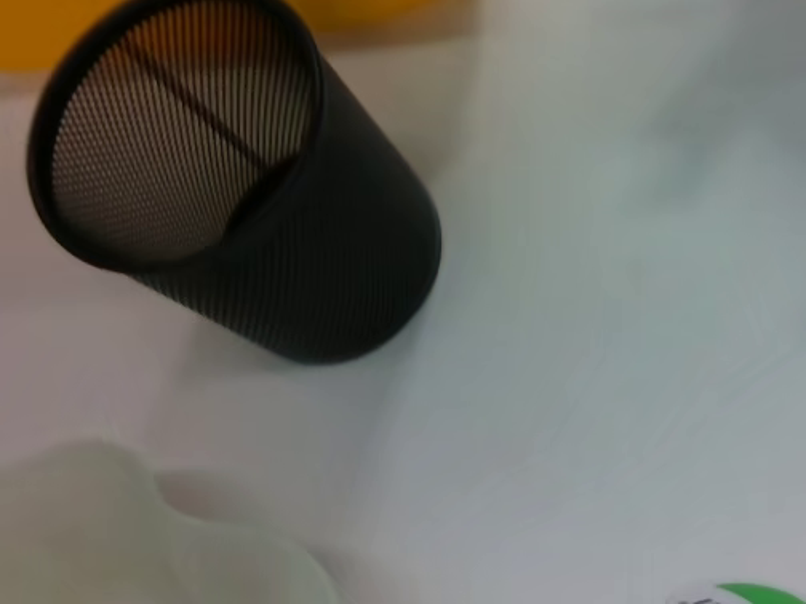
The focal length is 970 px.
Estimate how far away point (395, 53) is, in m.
0.365
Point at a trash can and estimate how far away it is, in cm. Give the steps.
Location: (208, 165)
Opposite edges: (99, 24), (347, 358)
Size in the image = sqrt((347 - 99)^2 + (358 - 24)^2) = 416 px
Physical size ≈ 12.5 cm
Depth = focal length * physical size / size in the image = 970 * 12.5 / 416 = 29.1 cm
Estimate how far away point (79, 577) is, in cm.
30.1
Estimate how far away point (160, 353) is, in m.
0.345
